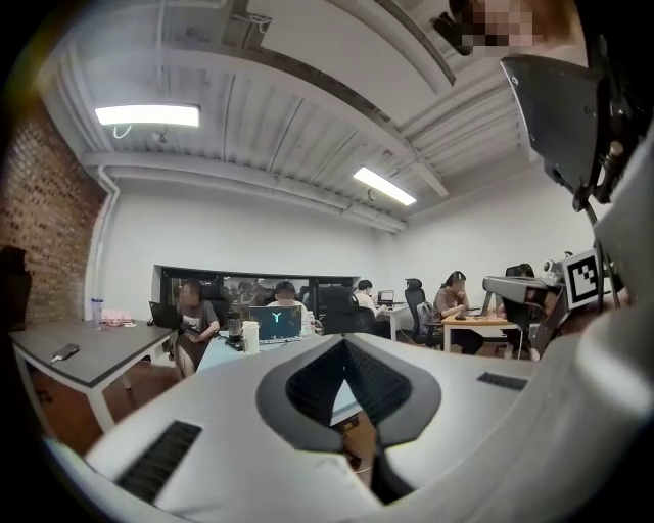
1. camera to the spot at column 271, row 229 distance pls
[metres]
2.330 m
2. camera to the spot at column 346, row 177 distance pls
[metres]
2.345 m
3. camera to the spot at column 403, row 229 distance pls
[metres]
3.133 m
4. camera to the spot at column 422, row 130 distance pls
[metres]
1.369 m
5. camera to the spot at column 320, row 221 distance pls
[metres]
2.858 m
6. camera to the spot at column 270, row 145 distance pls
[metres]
1.627 m
